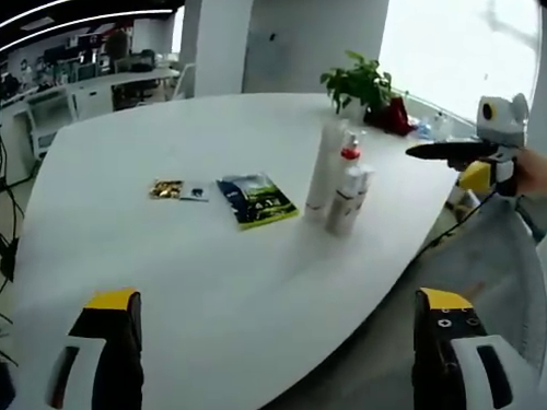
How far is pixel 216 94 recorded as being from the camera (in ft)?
9.238

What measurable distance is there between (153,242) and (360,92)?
103.1 cm

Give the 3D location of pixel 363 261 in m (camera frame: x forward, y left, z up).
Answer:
(0.352, -0.146, -0.095)

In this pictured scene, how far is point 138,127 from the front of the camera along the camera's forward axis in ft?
2.310

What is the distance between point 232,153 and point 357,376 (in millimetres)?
559

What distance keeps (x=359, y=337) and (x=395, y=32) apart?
2791mm

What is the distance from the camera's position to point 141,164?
0.506 meters

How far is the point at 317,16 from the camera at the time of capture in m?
2.256

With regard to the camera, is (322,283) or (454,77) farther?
(454,77)

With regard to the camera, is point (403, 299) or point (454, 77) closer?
point (403, 299)

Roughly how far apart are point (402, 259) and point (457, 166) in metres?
0.187

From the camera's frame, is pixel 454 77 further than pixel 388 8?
No

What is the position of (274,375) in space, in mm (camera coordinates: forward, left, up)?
(204, 1, -188)

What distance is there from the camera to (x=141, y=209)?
38.4 cm

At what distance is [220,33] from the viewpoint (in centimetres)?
227.6

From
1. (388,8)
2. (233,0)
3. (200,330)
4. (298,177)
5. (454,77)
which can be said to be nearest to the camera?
(200,330)

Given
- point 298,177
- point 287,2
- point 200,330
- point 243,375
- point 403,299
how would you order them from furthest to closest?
point 287,2 > point 298,177 > point 403,299 > point 200,330 > point 243,375

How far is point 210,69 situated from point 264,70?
3.470 feet

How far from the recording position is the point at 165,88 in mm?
2956

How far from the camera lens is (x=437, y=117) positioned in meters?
1.209

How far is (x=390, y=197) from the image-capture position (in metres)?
0.523

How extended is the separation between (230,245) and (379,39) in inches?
108.33

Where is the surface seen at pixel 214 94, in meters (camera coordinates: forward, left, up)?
(2.808, 0.800, 1.477)
